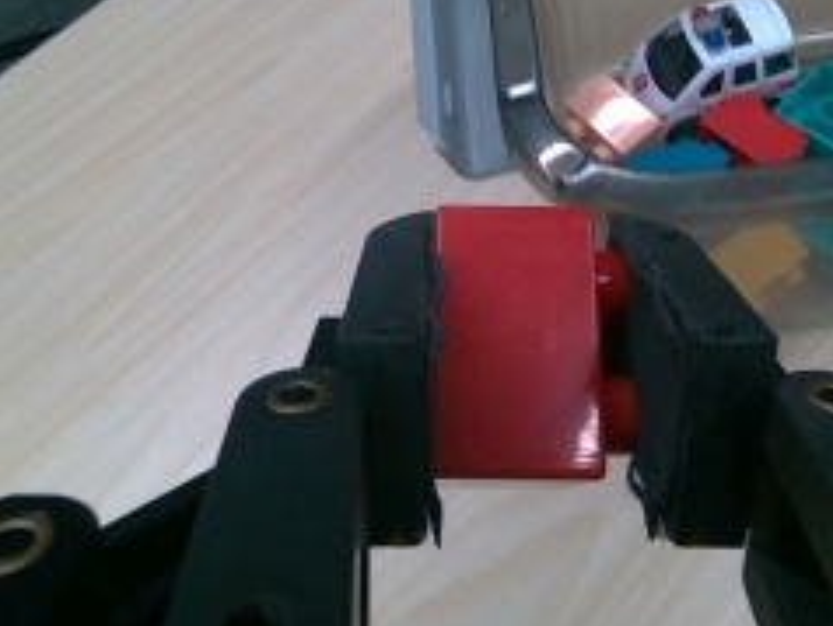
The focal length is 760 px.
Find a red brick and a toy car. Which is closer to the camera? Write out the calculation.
Red brick: pixel (516, 344), depth ≈ 9.4 cm
Toy car: pixel (705, 50), depth ≈ 27.3 cm
Comparison: 9.4 < 27.3
Answer: red brick
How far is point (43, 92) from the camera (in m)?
0.39
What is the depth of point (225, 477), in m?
0.06
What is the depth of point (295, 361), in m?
0.29
